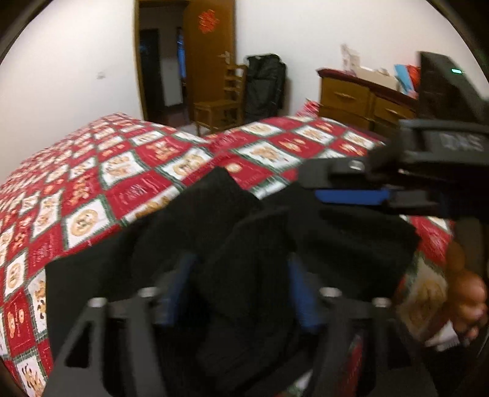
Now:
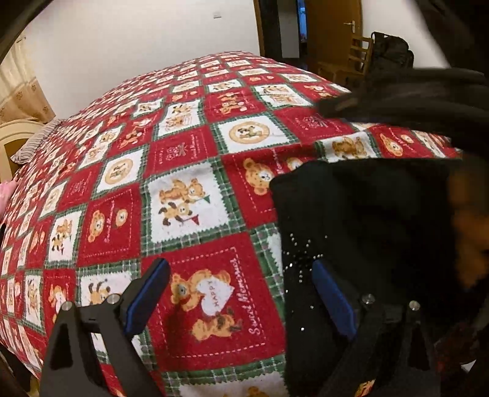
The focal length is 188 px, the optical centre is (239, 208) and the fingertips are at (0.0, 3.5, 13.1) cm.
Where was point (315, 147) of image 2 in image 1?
[120, 224]
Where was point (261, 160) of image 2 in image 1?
[85, 249]
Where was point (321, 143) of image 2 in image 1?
[124, 219]
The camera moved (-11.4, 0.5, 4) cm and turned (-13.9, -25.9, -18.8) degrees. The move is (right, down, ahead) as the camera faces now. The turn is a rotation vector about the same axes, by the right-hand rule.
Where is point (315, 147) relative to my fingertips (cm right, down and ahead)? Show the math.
Same point in image 1: (120, 224)
Lens distortion: too large to triangulate
Estimated depth ≈ 17.7 cm
Right of the camera ≈ 8.0 cm
Down from the camera ≈ -6.4 cm
From the fingertips = (right, down, depth) - fingertips = (8.0, -6.4, 17.7) - (0.0, 3.5, 13.1) = (8.0, -9.9, 4.6) cm
Is that point where the fingertips would close? no
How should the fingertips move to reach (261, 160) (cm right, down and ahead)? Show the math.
Same point in image 1: (85, 249)
Lens distortion: too large to triangulate
Estimated depth ≈ 17.9 cm
Right of the camera ≈ 2.2 cm
Down from the camera ≈ -4.7 cm
From the fingertips = (right, down, depth) - fingertips = (2.2, -4.7, 17.9) - (0.0, 3.5, 13.1) = (2.2, -8.2, 4.8) cm
Is that point where the fingertips would close? no
